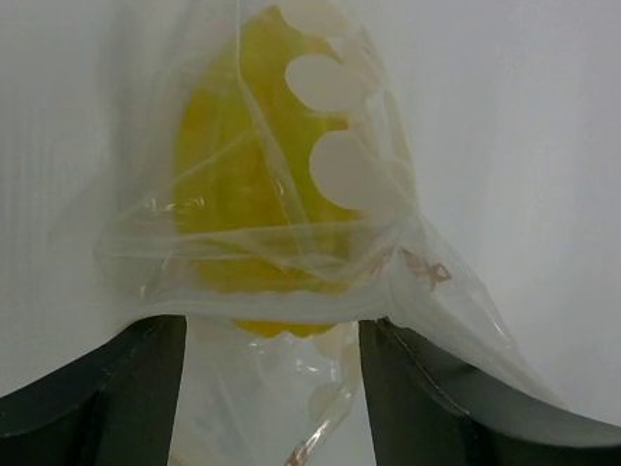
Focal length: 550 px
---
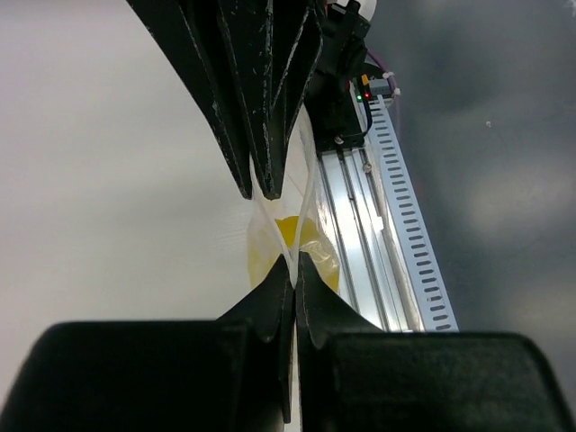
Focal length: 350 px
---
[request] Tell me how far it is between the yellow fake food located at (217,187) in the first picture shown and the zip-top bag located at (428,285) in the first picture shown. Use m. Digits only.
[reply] 0.121
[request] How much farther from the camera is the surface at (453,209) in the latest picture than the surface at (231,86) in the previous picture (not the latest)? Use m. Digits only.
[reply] 0.310
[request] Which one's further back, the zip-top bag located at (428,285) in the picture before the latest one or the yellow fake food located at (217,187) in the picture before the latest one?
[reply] zip-top bag
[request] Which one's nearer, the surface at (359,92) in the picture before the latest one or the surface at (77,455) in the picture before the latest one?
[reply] surface at (77,455) in the picture before the latest one
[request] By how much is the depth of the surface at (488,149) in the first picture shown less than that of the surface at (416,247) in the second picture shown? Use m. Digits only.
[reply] 0.188
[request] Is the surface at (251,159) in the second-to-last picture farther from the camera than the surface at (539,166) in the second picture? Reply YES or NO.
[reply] NO
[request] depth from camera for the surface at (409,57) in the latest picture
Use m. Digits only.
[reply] 0.549
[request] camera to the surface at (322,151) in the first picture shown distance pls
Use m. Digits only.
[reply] 0.140
